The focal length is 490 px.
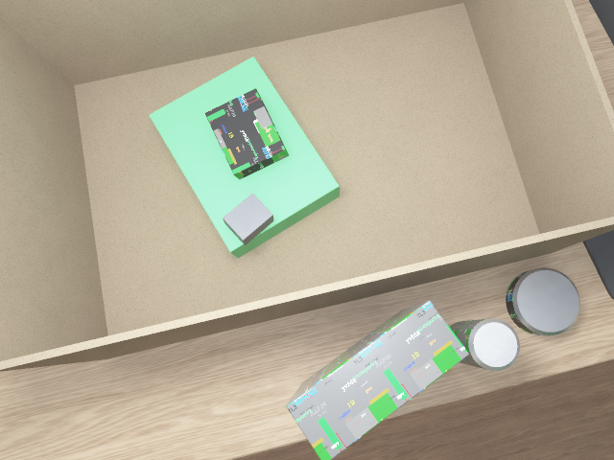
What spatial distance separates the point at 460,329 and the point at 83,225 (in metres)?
0.49

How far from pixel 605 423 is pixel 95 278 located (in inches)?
57.09

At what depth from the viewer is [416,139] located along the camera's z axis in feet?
2.23

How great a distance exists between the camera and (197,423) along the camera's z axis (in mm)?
623

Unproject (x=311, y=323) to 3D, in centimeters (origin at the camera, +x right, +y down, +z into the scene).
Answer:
(0.6, 12.2, 63.9)

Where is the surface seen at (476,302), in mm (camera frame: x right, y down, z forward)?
(224, 96, 630)

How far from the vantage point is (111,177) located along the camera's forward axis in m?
0.70

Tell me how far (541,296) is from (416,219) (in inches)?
7.26

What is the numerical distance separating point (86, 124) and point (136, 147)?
3.22 inches

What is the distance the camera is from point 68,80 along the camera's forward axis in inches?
28.13

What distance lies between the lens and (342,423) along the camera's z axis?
1.361 ft

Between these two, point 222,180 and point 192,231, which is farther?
point 192,231

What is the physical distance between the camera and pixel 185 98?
0.66 meters

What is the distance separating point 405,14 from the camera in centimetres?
71.9

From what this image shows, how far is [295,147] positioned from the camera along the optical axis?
24.96 inches

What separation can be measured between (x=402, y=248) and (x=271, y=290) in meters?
0.18

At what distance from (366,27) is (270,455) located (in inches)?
47.44

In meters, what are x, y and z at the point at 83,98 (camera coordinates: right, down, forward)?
(-0.320, -0.190, 0.724)

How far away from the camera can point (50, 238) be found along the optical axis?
1.869 feet
